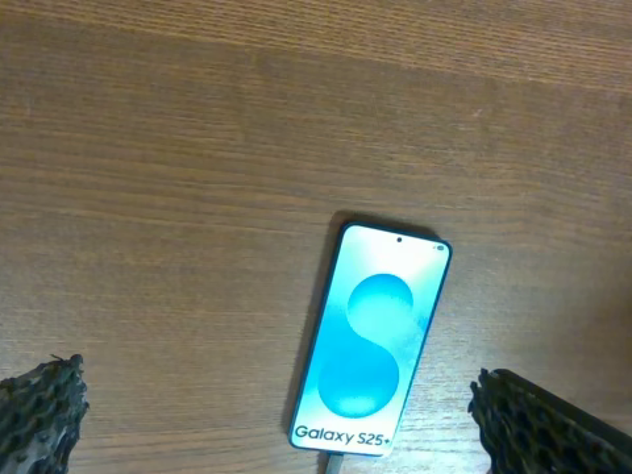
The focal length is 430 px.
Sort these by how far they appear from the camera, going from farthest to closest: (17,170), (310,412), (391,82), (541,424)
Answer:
(310,412), (391,82), (17,170), (541,424)

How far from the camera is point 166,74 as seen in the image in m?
0.229

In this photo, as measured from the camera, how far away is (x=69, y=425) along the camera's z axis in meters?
0.090

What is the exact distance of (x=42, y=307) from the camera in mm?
237

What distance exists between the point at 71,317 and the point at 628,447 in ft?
0.851

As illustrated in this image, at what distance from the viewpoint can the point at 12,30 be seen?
0.680 ft

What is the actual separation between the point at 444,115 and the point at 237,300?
17.3 cm

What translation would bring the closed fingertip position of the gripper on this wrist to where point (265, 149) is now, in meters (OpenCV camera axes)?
(-0.023, -0.085, 0.154)

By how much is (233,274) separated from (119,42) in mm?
143

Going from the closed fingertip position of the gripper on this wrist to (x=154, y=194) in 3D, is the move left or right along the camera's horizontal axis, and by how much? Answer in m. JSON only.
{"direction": "left", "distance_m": 0.085}

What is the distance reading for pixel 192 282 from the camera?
25.5 cm

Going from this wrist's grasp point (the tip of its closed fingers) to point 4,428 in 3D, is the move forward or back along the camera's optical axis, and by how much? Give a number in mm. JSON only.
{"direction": "back", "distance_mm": 30}

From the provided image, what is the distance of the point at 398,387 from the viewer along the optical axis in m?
0.291

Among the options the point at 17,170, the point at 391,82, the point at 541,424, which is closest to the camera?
the point at 541,424

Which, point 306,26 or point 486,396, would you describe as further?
point 306,26

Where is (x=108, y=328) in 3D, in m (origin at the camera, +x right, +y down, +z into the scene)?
(-0.124, 0.055, 0.248)

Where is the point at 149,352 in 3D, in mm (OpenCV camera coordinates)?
(-103, 71, 257)

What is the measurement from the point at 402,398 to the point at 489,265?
10.8 centimetres

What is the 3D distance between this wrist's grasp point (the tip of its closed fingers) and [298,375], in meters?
0.197

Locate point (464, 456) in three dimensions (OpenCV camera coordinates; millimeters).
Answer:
(112, 166, 329)

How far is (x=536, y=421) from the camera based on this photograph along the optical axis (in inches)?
3.26

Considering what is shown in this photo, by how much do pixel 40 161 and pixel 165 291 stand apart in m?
0.099

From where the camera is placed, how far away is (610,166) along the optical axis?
0.306 meters

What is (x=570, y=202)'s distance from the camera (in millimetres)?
305

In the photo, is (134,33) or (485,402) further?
(134,33)

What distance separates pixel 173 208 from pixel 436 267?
168 mm

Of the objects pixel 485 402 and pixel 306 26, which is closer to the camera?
pixel 485 402
